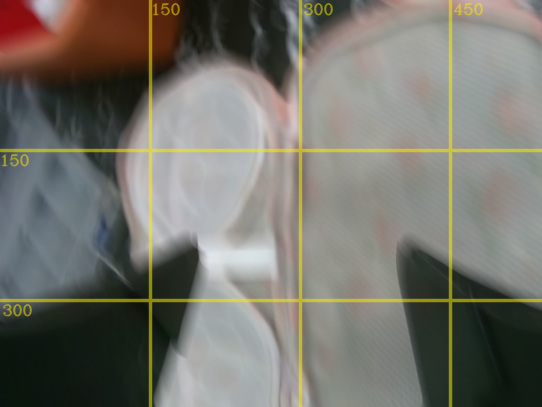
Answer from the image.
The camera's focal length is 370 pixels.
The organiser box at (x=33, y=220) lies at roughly 15.8 inches from the camera.
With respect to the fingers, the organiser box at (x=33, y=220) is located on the left.
